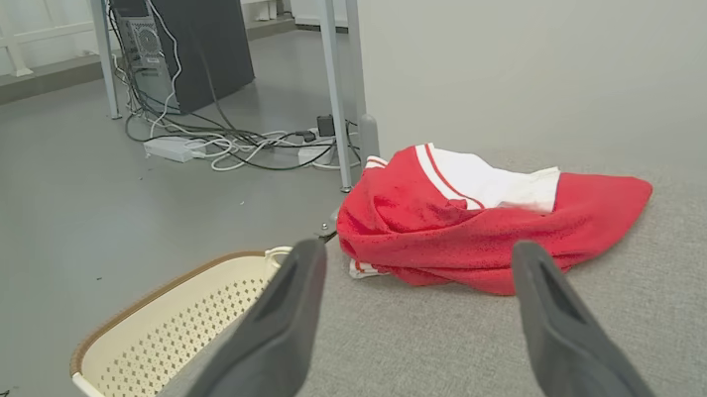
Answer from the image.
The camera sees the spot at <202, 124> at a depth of 183.1cm.
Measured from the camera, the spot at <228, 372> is 7.3cm away.
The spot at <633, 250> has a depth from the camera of 30.4cm.
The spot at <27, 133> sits 205.4cm from the camera.
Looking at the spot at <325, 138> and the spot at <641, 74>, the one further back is the spot at <325, 138>.
